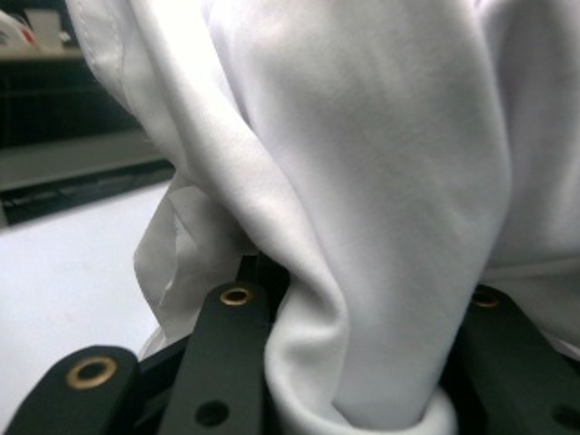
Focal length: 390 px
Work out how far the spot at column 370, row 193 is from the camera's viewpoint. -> Approximately 2.6 inches
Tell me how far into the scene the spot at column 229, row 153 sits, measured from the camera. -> Approximately 2.7 inches
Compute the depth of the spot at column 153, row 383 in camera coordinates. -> Approximately 2.6 inches
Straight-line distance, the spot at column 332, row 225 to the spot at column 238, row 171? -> Approximately 0.7 inches
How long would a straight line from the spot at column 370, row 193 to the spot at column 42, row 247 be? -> Approximately 16.7 inches
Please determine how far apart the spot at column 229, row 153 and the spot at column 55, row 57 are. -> Approximately 59.7 inches
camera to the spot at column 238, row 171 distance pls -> Approximately 2.7 inches
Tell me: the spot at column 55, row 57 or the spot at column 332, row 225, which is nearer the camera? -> The spot at column 332, row 225
